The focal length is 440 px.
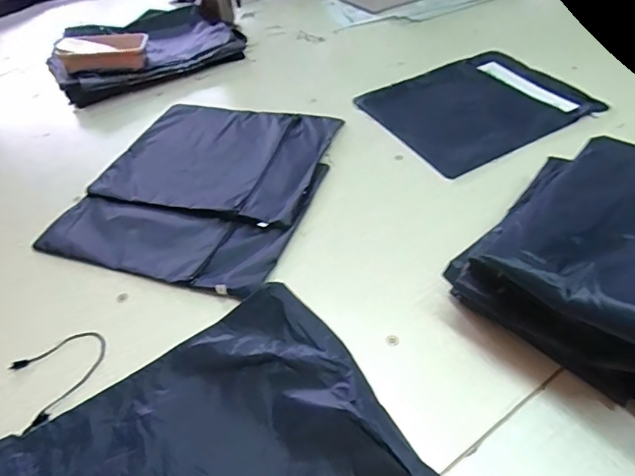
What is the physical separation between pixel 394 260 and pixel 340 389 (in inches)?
7.58

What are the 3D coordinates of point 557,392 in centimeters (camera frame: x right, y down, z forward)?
(22.7, 14.6, 41.8)

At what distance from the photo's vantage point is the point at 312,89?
959mm

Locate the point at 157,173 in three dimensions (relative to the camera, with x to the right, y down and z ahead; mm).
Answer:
(-253, -101, 694)

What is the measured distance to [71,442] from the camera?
1.352ft

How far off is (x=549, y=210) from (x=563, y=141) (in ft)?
1.016

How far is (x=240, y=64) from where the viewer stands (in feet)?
3.193

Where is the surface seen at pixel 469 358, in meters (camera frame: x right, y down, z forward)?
(0.155, 0.123, 0.449)

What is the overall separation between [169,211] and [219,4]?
0.724m

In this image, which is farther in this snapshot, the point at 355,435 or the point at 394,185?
the point at 394,185

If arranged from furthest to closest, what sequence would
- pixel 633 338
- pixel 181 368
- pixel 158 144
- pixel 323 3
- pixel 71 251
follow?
1. pixel 323 3
2. pixel 158 144
3. pixel 71 251
4. pixel 181 368
5. pixel 633 338

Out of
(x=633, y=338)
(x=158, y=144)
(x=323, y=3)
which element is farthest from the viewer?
(x=323, y=3)

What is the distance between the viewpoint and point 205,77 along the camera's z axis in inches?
36.94

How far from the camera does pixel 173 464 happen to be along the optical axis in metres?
0.395

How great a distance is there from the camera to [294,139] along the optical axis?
0.732 meters

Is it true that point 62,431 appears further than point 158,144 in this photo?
No

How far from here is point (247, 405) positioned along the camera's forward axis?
1.386ft

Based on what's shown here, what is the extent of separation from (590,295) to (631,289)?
3.1 cm

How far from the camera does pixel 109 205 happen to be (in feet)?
2.141

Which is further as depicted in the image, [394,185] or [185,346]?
[394,185]

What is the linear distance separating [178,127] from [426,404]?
24.77 inches

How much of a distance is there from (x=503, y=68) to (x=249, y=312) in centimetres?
70.8

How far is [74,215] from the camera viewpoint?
2.103 feet
